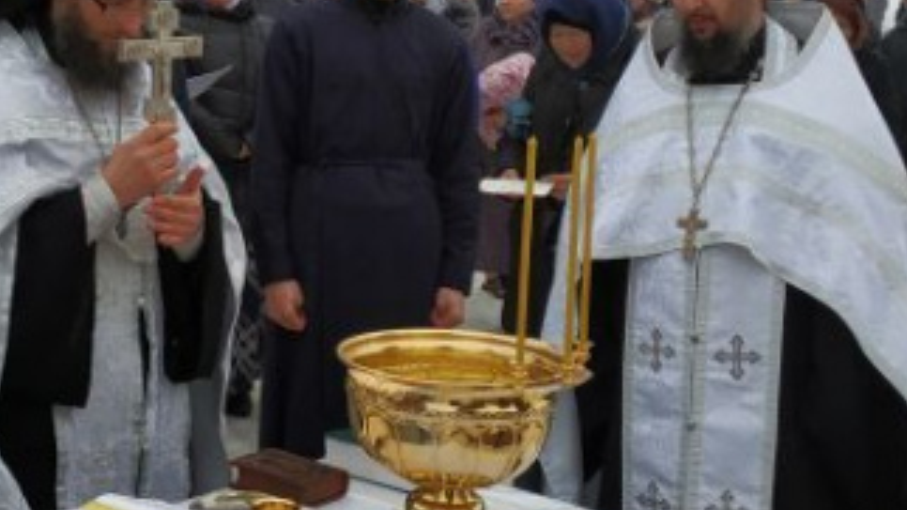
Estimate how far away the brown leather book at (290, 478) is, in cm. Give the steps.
Endpoints: (230, 463), (347, 490)
True size: about 19.7 cm
Size in pixels = sqrt((347 - 230)^2 + (490 - 463)^2) = 120 px
Focal length: about 1530 px
Distance from the camera = focal length * true size / size in pixels = 1530 * 19.7 / 120 = 251.2 cm
